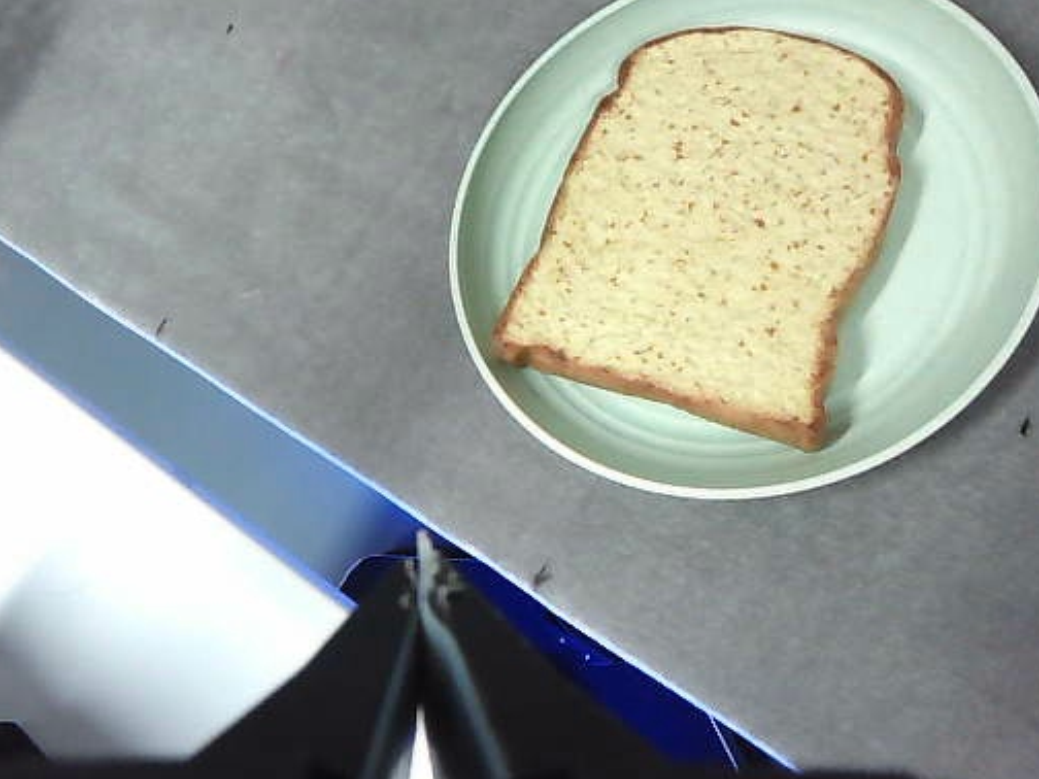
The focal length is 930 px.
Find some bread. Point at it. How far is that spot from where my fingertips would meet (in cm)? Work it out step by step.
Where the fingertips would meet: at (423, 582), depth ≈ 13.4 cm
Bread: at (722, 209), depth ≈ 32.1 cm
Ahead = object depth − fingertip depth = 32.1 − 13.4 = 18.7 cm
Right of the fingertips ≈ 10.3 cm
Down from the fingertips ≈ -9.3 cm
Straight-line distance = √(ahead² + right² + down²) = √(18.7² + 10.3² + (-9.3)²) = 23.3 cm
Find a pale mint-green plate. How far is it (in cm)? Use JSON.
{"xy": [947, 303], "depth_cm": 30.0}
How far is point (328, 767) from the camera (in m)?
0.071
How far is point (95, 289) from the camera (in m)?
0.459
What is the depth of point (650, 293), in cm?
32.2
